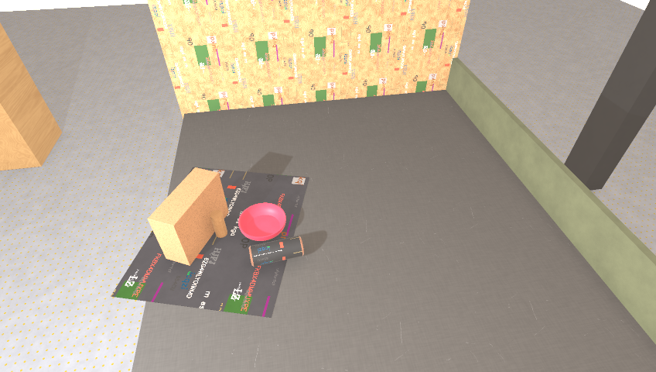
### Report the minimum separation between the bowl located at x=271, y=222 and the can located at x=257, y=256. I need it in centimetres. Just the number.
1.8

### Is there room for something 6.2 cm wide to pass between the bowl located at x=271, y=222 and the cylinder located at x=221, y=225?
No.

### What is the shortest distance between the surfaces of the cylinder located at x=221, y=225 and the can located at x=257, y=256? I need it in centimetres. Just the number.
10.5

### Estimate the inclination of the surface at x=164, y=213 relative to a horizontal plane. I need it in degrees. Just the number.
0

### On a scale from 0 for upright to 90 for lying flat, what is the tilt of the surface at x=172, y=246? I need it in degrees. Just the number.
0

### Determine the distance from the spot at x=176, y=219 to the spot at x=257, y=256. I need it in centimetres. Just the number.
21.0

